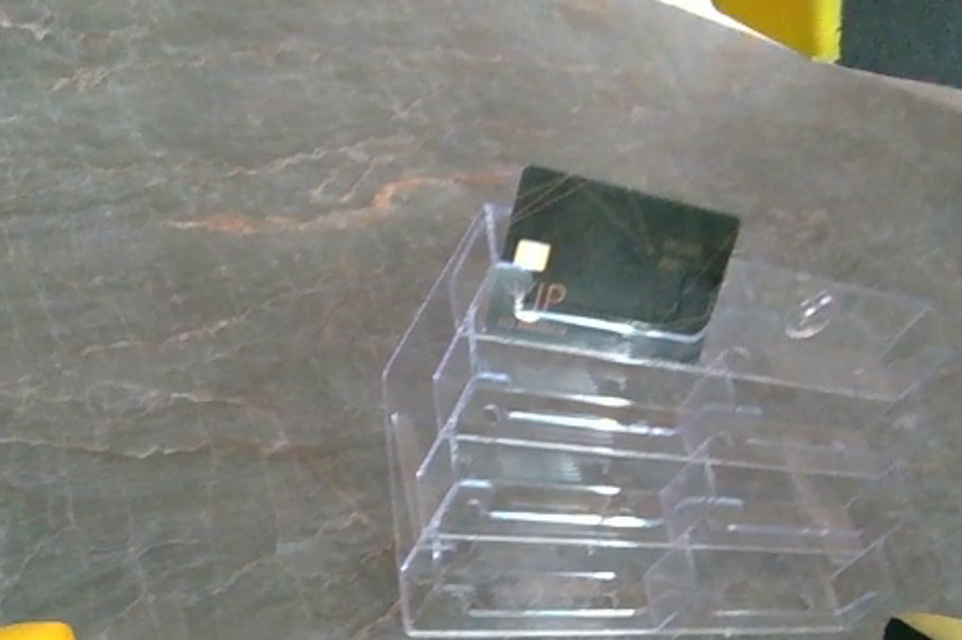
Prompt: Would you mind estimating how wide the dark credit card near (619, 256) is?
Response: 4.3 cm

Prompt: What's the distance to the dark credit card near (619, 256) from the camera position?
Response: 26.4 cm

